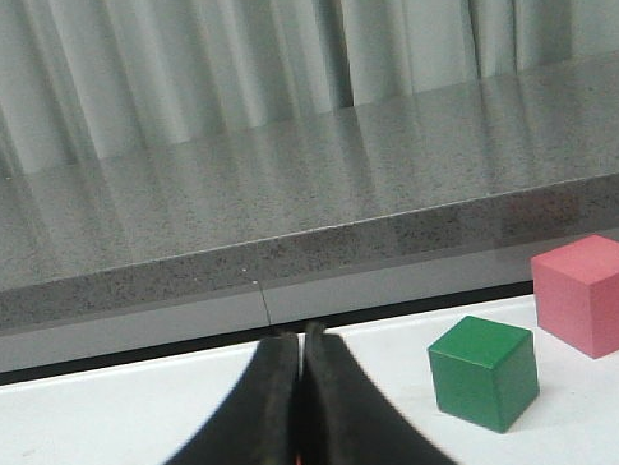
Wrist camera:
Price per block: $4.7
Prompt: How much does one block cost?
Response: $4.7

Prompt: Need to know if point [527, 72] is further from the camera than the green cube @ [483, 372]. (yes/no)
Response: Yes.

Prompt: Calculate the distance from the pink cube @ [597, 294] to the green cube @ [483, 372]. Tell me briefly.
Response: 0.11 meters

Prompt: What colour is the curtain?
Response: Light grey

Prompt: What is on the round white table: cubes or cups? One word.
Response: Cubes

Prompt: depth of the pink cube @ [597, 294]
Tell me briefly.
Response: Depth: 0.44 meters.

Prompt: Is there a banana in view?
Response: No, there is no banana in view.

